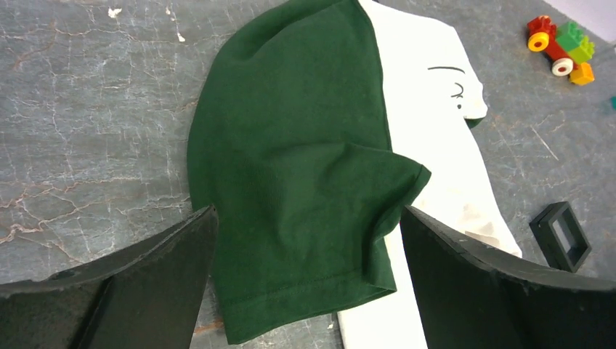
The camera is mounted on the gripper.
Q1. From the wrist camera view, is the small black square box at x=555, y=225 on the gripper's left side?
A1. no

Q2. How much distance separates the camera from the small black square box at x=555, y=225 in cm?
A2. 40.5 cm

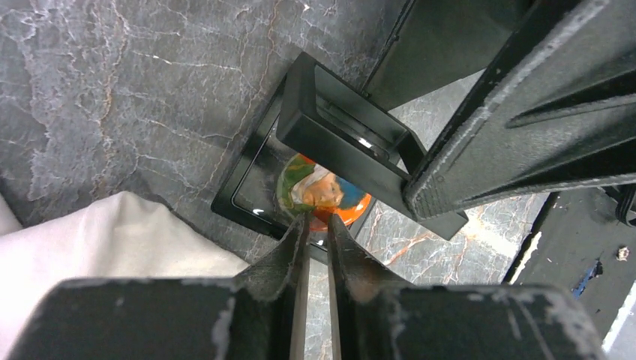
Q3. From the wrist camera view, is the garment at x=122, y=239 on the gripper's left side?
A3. yes

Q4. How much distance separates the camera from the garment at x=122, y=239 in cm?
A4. 13.0 cm

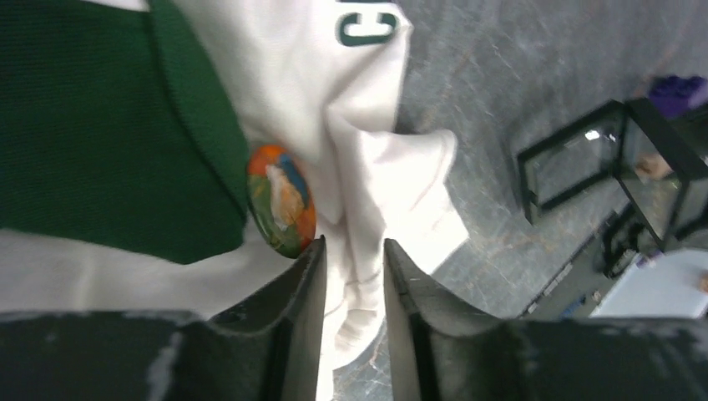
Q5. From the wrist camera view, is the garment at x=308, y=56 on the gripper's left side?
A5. yes

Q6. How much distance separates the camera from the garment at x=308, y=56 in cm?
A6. 13.2 cm

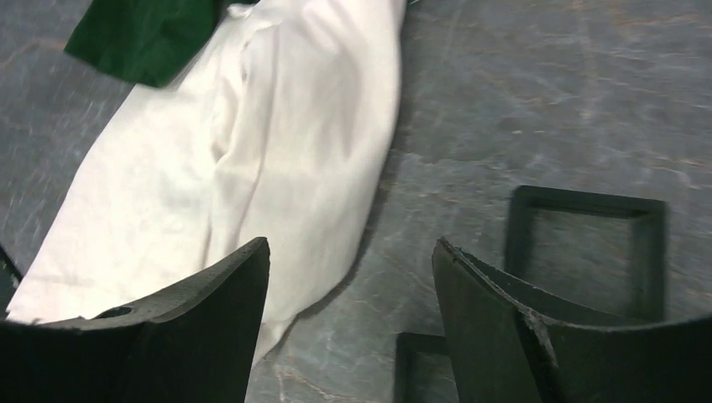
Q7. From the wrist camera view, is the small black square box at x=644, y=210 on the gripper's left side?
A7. no

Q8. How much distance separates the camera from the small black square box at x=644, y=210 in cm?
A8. 17.8 cm

